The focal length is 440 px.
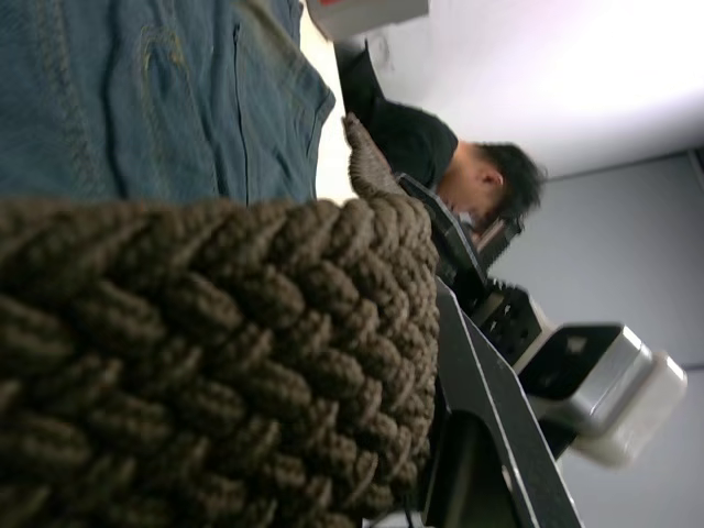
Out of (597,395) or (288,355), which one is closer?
(288,355)

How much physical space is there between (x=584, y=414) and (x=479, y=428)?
0.365 ft

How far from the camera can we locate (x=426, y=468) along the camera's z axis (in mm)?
61

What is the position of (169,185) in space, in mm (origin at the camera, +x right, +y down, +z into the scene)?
(-83, -36, 201)

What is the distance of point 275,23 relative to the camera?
372 mm

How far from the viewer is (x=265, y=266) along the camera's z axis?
1.97 inches

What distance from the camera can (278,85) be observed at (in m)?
0.359

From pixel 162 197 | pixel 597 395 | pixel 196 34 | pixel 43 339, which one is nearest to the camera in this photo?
pixel 43 339

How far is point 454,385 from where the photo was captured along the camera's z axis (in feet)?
0.209

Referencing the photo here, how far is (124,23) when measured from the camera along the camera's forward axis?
0.189 metres

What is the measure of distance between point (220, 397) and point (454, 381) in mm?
34

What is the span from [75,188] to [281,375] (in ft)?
0.465

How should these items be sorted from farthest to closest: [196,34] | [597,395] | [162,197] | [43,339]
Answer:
[196,34] > [162,197] > [597,395] > [43,339]

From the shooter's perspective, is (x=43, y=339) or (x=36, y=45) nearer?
(x=43, y=339)

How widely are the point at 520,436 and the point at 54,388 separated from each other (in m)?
0.056

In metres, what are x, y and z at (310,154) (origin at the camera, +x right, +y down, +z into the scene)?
(-0.037, -0.103, 0.416)

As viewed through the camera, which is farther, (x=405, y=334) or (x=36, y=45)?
(x=36, y=45)

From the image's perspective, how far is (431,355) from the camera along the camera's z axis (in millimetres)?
62

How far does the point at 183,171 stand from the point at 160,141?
1.8 cm

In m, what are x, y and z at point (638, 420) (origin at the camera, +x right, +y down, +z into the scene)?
(0.095, 0.052, 0.143)

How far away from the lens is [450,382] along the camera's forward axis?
64 mm

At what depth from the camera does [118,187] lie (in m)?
0.173
